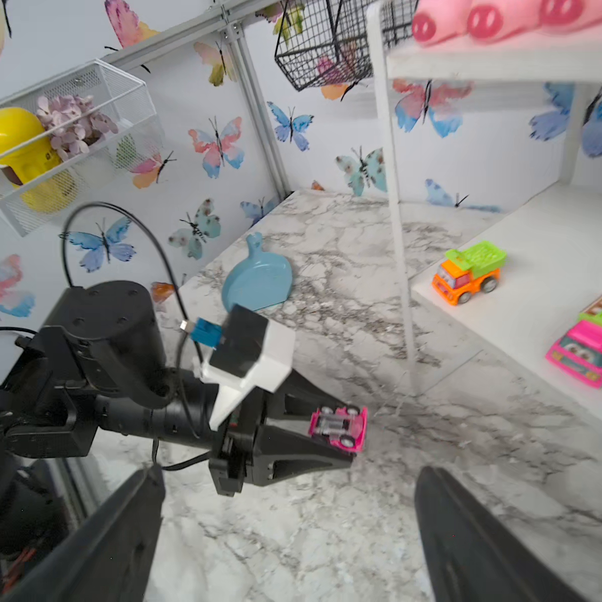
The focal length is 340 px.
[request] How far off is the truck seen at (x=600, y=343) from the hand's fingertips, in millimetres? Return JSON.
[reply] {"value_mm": 206}
